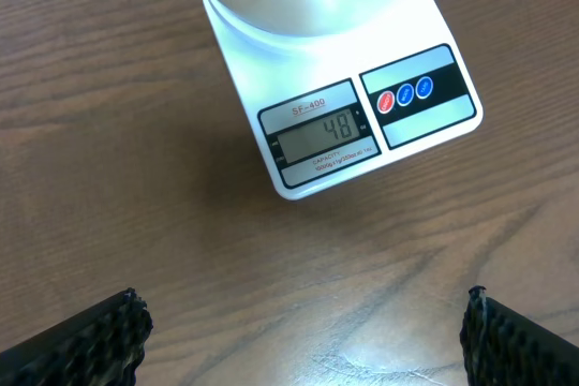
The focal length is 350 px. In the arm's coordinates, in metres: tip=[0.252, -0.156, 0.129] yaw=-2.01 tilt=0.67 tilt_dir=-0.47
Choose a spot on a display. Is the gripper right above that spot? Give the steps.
Display: pixel (325, 133)
Going straight down, the gripper lands at: (299, 288)
Gap right in the image: about 0.015 m
Gap up in the image: about 0.099 m
Image right, in the arm's axes = (cos(yaw), sin(yaw)) = (cos(-2.01), sin(-2.01)) = (-0.425, -0.905)
Image up, in the arm's axes = (-sin(yaw), cos(yaw)) = (0.905, -0.425)
Move = gap right * image right + gap up * image up = 0.015 * (-0.425, -0.905) + 0.099 * (0.905, -0.425) = (0.083, -0.056) m
New position = tip + move = (0.252, -0.156) + (0.083, -0.056) = (0.335, -0.212) m
Distance to move = sqrt(0.083^2 + (-0.056)^2) = 0.100 m
Lined up (within 0.02 m)? 0.100 >= 0.02, so no
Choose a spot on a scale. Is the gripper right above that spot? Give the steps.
Scale: pixel (359, 95)
Going straight down, the gripper lands at: (299, 288)
Gap right in the image: about 0.038 m
Gap up in the image: about 0.126 m
Image right, in the arm's axes = (cos(yaw), sin(yaw)) = (cos(-2.01), sin(-2.01)) = (-0.425, -0.905)
Image up, in the arm's axes = (-sin(yaw), cos(yaw)) = (0.905, -0.425)
Move = gap right * image right + gap up * image up = 0.038 * (-0.425, -0.905) + 0.126 * (0.905, -0.425) = (0.098, -0.088) m
New position = tip + move = (0.252, -0.156) + (0.098, -0.088) = (0.350, -0.244) m
Distance to move = sqrt(0.098^2 + (-0.088)^2) = 0.132 m
Lined up (within 0.02 m)? 0.132 >= 0.02, so no
